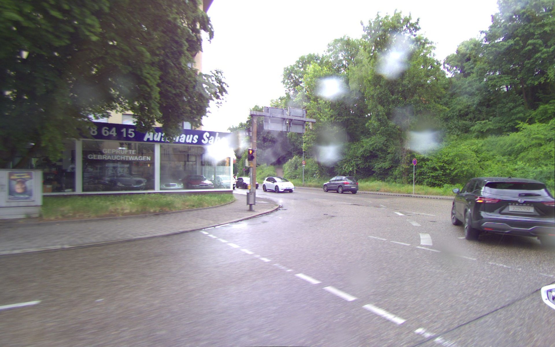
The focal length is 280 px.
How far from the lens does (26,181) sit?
29.1 feet

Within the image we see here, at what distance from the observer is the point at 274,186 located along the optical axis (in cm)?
2823

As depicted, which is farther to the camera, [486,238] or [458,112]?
[458,112]

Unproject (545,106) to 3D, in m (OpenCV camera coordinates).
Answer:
(26.27, -6.53, 28.13)

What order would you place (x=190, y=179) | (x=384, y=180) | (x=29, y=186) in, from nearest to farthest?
(x=29, y=186), (x=190, y=179), (x=384, y=180)

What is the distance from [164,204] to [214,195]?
11.4 ft

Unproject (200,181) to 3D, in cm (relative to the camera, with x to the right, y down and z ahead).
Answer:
(-545, 36, 1952)

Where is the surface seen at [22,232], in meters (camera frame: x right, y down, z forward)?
(-6.64, 1.41, 7.36)

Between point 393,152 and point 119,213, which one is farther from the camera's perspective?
point 393,152

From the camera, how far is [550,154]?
76.3 feet

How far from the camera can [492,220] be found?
20.9 ft

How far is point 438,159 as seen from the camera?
27.9m

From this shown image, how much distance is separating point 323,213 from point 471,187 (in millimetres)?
5902

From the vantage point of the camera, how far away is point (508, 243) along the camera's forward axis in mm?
6201

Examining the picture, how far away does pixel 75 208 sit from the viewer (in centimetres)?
979

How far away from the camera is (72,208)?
9793mm

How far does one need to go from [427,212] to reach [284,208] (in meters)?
6.33

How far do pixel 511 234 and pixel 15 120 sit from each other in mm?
14081

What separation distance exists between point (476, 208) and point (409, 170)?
26.7 meters

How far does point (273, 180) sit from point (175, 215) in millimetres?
18664

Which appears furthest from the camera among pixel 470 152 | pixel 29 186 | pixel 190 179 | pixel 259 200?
pixel 470 152

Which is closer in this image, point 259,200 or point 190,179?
point 259,200

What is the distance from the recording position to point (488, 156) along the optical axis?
28158 millimetres
